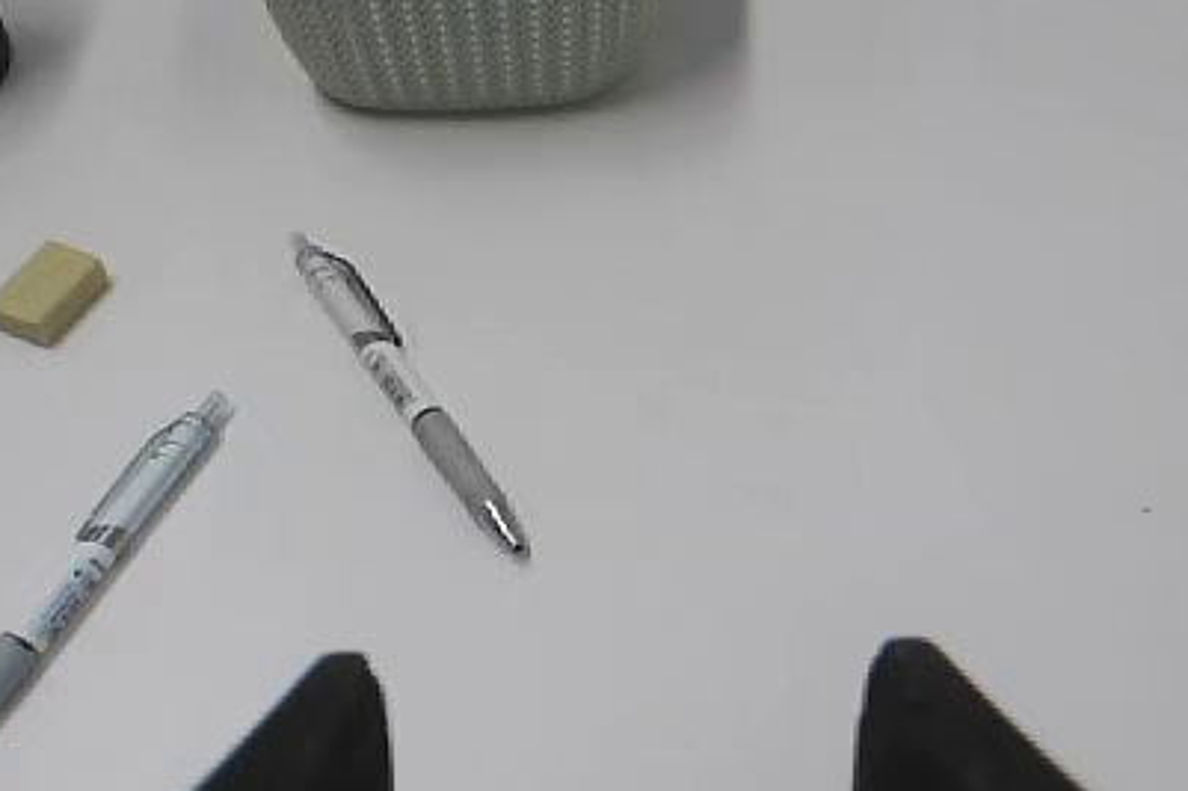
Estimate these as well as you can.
**Would the right arm have the shorter reach to the eraser, if arms stood at the photo's left and right edges?**
No.

**To centre the eraser in the photo, should the camera be panned right or left?**
Left.

